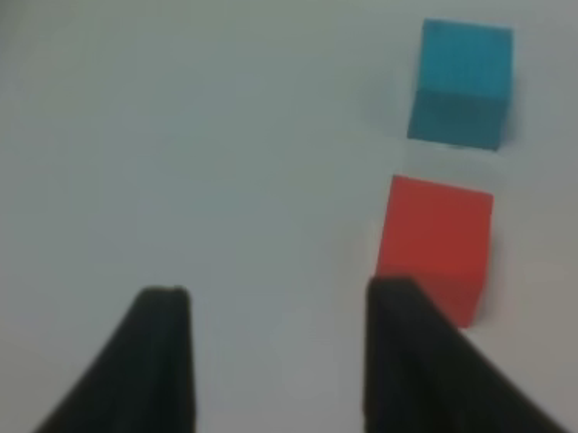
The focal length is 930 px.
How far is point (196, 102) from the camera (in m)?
0.443
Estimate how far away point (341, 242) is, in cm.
39.6
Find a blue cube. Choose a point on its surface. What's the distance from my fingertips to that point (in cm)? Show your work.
Where the fingertips would meet: pixel (268, 335), depth: about 12.0 cm
Blue cube: pixel (467, 59), depth: about 41.0 cm
Ahead = object depth - fingertip depth = 41.0 - 12.0 = 29.0 cm
Right of the fingertips: about 9.9 cm
Down from the fingertips: about -4.7 cm
Straight-line distance = sqrt(ahead^2 + right^2 + down^2) = sqrt(29.0^2 + 9.9^2 + (-4.7)^2) = 31.0 cm
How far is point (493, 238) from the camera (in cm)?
39.6
